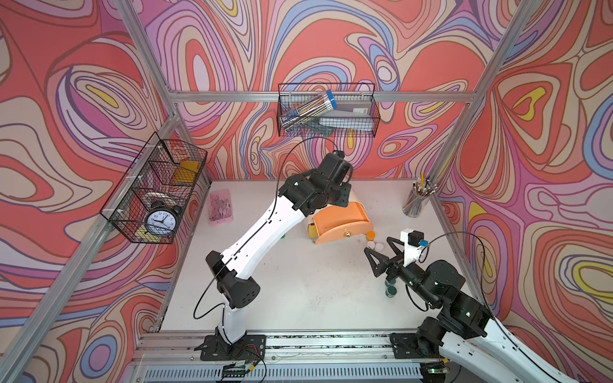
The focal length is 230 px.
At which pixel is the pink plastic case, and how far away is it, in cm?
(219, 208), 109.1 cm
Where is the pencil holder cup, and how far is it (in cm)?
(422, 189), 96.8 cm
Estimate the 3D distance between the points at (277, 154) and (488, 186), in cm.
88.5
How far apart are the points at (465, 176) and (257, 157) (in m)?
0.945
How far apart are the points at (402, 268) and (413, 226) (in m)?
0.510
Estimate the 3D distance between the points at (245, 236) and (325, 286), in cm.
51.7
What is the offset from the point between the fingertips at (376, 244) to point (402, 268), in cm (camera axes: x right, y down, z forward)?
4.2, 4.6, -8.6
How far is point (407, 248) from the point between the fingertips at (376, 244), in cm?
11.5
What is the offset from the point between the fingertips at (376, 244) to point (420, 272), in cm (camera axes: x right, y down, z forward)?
8.3, 5.1, -10.1
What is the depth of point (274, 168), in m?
1.210
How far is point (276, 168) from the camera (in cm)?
120.5
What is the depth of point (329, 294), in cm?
85.7
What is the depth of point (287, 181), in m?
0.511
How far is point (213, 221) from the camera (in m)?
1.054
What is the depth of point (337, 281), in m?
0.896
